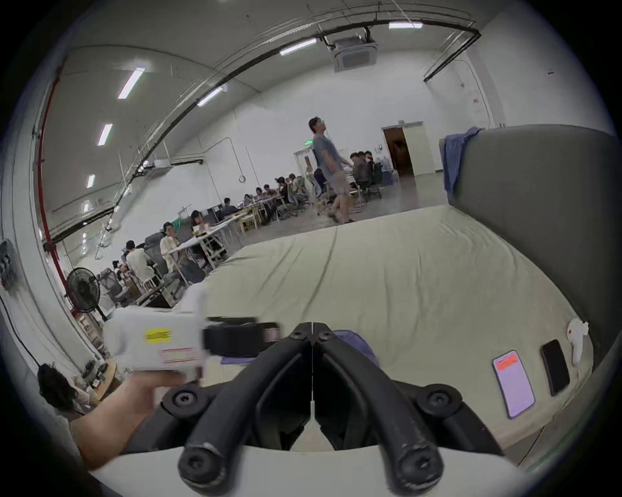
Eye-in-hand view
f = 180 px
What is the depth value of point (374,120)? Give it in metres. 5.479 metres
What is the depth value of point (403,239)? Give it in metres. 0.923 metres
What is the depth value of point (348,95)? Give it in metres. 5.239 metres
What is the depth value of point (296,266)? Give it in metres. 1.028 metres
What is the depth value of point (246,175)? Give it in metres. 7.580 metres
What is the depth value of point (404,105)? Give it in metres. 4.881 metres
